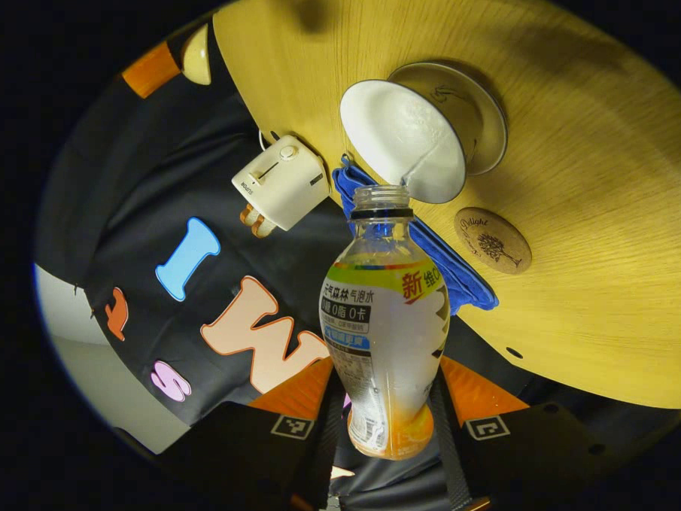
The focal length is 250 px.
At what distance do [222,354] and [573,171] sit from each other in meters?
0.893

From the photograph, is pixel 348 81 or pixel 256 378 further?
pixel 256 378

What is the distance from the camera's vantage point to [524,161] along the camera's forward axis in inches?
4.04

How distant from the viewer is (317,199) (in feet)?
1.944

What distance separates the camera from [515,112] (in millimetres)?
80

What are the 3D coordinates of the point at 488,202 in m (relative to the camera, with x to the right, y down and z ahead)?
(0.117, -0.051, 0.163)

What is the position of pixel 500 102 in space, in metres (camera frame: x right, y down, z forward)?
(0.078, -0.096, 0.082)

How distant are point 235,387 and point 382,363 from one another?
819 millimetres

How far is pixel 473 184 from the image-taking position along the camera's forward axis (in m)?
0.162

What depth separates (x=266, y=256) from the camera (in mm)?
721

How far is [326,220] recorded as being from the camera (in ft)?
2.381

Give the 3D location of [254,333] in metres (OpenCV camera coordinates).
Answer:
(-0.269, 0.258, 0.664)

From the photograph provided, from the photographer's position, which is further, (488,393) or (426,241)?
(426,241)

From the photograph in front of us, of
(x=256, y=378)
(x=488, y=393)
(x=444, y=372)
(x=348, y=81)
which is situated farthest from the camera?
(x=256, y=378)

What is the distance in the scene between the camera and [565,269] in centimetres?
13.3

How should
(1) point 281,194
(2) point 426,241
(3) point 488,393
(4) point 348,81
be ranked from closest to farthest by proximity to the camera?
(3) point 488,393 < (4) point 348,81 < (2) point 426,241 < (1) point 281,194

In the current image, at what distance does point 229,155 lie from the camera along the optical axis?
0.814 m

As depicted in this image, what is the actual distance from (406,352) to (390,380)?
0.017 m

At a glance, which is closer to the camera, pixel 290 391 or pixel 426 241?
pixel 290 391

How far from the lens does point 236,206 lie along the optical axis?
755 mm

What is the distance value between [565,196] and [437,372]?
0.457 ft

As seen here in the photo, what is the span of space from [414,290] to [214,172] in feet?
3.188

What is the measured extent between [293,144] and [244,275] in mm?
461
